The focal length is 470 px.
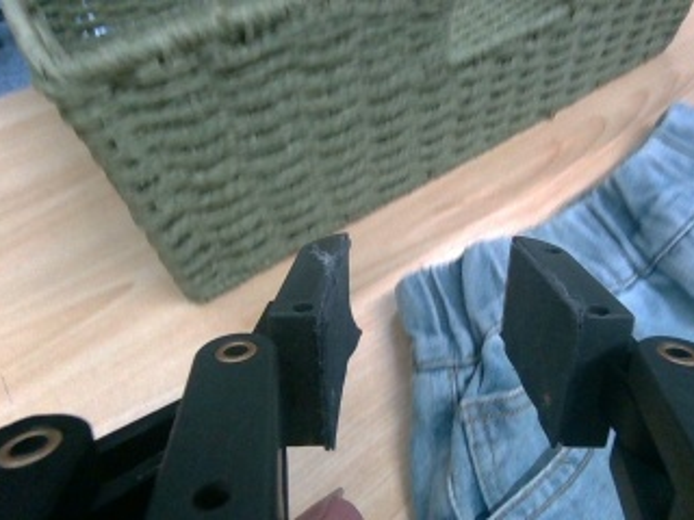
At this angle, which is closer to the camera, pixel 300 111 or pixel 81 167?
pixel 300 111

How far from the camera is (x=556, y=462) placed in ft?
0.552

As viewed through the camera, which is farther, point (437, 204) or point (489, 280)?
point (437, 204)

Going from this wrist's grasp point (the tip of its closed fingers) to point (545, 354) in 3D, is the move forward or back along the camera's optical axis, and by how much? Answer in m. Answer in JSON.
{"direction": "back", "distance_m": 0.029}

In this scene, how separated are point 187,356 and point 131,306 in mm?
41

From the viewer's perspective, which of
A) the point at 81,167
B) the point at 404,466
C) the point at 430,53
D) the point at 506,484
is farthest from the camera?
the point at 81,167

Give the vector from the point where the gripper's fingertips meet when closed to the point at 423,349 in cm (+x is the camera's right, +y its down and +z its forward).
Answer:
(1.3, 2.9, 7.8)

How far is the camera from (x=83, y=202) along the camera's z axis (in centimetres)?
27.3

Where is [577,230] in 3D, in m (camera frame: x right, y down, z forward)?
(0.115, -0.015, 0.225)

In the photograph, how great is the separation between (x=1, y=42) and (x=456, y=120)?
58.73 inches

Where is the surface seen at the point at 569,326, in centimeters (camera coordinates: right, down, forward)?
(3.7, 1.1, 7.4)

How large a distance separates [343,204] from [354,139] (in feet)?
0.123

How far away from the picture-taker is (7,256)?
255 mm

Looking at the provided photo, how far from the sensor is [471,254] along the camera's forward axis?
0.200 m

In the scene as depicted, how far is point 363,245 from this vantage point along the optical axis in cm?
24.6

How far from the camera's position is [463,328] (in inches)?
7.50

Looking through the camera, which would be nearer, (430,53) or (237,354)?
(237,354)

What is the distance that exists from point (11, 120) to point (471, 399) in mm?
330

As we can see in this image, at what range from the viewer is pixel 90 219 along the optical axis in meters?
0.266

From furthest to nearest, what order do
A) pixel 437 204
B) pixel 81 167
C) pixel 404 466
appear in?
pixel 81 167
pixel 437 204
pixel 404 466

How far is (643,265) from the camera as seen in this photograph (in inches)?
8.17

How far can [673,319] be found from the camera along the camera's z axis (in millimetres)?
196

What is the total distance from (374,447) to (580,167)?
201mm

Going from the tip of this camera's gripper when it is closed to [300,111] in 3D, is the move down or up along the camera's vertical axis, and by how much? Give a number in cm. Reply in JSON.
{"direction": "up", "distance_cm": 6.7}

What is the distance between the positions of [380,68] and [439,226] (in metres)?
0.090

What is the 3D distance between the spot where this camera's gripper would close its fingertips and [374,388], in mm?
103

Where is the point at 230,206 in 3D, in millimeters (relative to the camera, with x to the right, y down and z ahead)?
(-48, -22, 202)
